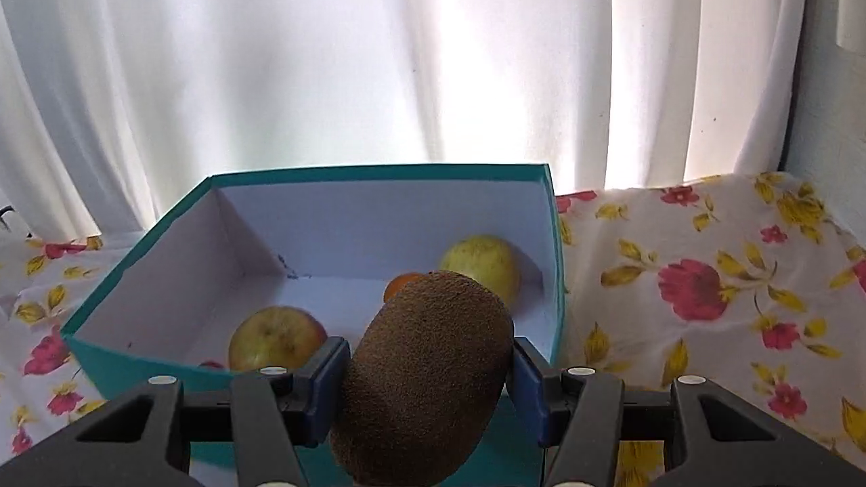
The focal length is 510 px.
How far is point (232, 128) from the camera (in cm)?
47.4
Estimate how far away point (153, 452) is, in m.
0.06
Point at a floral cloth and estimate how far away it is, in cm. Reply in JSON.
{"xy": [735, 280], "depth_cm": 37.1}
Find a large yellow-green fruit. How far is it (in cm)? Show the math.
Pixel: (487, 259)
Endpoints: (454, 244), (520, 282)
Size in the image = sqrt((520 - 454)^2 + (282 - 244)^2) = 76 px
Actual size ≈ 5.5 cm
Depth = focal length * actual size / size in the image = 510 * 5.5 / 76 = 36.9 cm
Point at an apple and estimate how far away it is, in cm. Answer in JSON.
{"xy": [276, 335], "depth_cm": 30.7}
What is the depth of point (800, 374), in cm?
27.6
